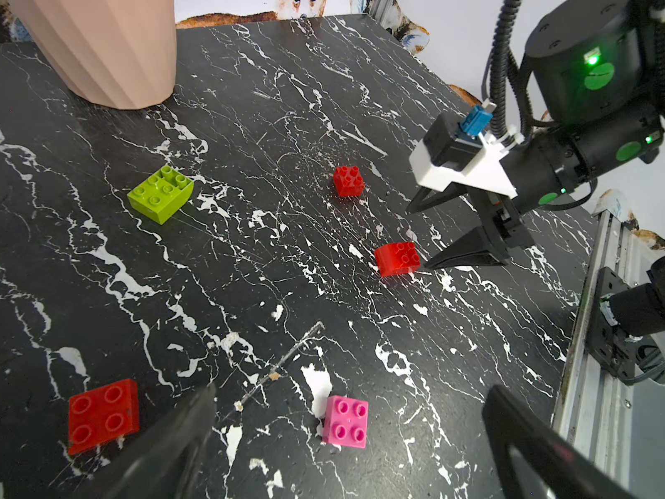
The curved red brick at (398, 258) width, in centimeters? 3 centimeters
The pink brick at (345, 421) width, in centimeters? 4 centimeters
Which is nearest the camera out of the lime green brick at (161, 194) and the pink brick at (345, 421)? the pink brick
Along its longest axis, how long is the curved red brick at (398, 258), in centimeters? 5 centimeters
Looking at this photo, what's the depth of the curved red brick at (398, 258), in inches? 12 inches
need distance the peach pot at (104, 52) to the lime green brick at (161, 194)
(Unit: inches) 5 inches
